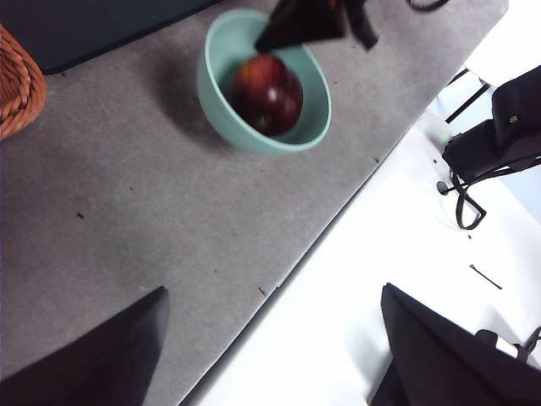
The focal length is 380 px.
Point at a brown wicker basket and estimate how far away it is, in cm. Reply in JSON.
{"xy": [23, 88], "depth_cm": 24.0}
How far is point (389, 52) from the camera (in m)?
0.537
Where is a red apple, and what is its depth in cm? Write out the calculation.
Location: (267, 90)
Edge pixels: (240, 67), (295, 122)
Size in pixels = sqrt((295 - 240)^2 + (122 - 67)^2) = 78 px
Real size ≈ 6.6 cm
Depth = focal length * real size / size in pixels = 380 * 6.6 / 78 = 32.2 cm
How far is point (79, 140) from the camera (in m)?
0.306
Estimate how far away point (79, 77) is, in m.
0.323
